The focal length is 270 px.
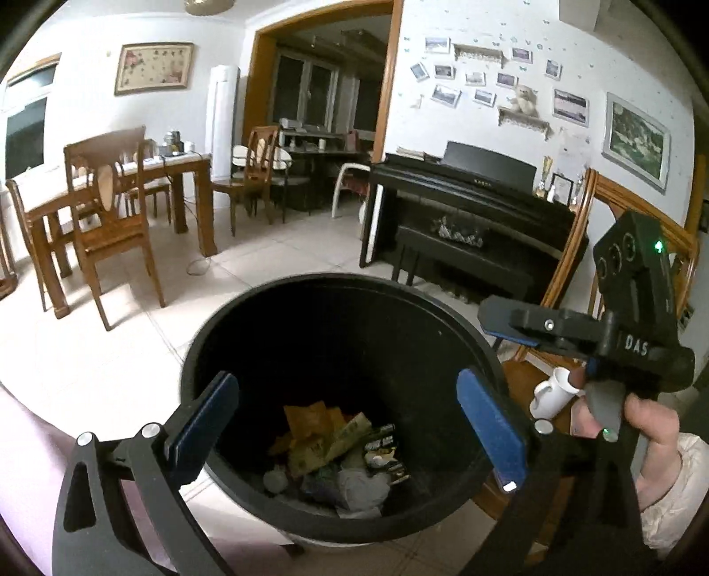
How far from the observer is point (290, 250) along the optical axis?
2.204 meters

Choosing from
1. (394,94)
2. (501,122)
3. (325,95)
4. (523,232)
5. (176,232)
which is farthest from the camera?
(325,95)

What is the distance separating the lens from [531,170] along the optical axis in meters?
1.203

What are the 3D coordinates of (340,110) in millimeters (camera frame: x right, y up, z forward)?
(-147, 3645, 4419)

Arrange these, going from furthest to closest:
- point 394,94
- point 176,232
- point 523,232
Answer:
1. point 176,232
2. point 394,94
3. point 523,232

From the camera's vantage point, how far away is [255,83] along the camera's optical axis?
2708 millimetres

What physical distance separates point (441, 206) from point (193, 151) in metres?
1.871

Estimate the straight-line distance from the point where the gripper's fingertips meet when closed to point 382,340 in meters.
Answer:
0.232

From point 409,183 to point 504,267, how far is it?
76.9 cm

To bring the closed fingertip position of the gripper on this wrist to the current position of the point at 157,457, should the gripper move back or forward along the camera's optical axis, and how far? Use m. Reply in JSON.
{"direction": "back", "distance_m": 0.077}

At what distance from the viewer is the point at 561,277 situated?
0.506m

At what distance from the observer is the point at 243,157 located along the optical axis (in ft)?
8.738

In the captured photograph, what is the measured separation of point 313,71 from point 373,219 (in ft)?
12.358

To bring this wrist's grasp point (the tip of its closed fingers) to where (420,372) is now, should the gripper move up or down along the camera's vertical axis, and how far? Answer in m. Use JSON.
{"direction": "down", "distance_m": 0.060}

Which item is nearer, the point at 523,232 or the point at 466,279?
the point at 523,232

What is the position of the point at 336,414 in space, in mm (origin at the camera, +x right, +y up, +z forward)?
(-17, -174, 386)

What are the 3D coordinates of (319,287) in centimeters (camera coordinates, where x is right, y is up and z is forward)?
(-3.4, 1.2, 32.8)

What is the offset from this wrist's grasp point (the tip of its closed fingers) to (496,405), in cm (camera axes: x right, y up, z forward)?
(5.2, -0.3, -5.0)

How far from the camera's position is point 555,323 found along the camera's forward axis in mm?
133

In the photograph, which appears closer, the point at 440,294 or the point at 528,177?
the point at 528,177

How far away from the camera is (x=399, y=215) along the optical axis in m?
1.963

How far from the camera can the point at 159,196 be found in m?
2.598

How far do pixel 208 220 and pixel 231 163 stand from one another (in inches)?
62.27

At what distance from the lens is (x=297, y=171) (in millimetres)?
2841

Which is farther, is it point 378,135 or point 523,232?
point 378,135

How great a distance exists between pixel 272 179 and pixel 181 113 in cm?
170.4

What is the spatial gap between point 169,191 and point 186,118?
3.682ft
